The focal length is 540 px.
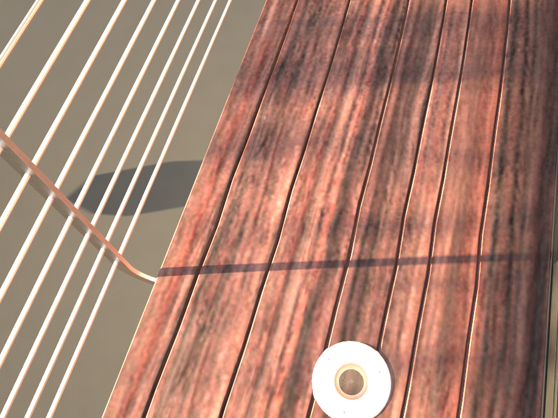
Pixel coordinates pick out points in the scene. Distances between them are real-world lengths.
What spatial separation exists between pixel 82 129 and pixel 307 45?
436 inches

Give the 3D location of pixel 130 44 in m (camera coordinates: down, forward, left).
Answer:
(-0.33, 1.09, 0.30)

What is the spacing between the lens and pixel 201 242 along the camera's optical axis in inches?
53.4

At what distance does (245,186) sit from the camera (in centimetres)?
142

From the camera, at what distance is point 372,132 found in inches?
57.5

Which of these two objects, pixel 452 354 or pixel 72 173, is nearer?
pixel 452 354

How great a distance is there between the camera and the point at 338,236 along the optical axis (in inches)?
52.7

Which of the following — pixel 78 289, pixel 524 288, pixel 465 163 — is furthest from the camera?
pixel 78 289

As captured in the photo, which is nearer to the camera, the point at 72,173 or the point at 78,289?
the point at 78,289

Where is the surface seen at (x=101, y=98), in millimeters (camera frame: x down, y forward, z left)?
(-211, 1034, 334)

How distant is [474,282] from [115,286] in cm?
987

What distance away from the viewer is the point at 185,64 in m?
1.38

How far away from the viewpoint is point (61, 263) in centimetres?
1065

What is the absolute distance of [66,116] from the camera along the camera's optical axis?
1191 cm

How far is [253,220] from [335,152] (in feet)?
0.96

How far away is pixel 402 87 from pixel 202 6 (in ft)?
40.3

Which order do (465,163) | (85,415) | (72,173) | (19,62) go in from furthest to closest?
(19,62) > (72,173) > (85,415) > (465,163)

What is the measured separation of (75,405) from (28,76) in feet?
23.9

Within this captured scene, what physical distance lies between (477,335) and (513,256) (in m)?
0.22

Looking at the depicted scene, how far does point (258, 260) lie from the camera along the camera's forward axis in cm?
133

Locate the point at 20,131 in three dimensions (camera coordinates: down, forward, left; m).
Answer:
(-1.67, 11.85, 5.53)

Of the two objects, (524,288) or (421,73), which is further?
(421,73)

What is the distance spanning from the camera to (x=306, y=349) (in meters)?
1.23
